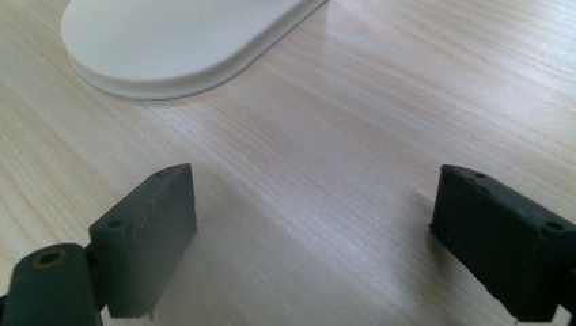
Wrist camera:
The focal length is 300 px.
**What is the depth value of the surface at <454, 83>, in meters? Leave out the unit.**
0.146

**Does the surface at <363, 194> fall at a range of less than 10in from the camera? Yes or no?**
Yes.

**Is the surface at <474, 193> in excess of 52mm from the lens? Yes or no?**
Yes.

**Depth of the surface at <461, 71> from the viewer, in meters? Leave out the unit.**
0.150

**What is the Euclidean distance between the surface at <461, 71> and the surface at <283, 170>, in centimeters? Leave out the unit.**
10.8

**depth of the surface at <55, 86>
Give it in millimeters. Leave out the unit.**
136

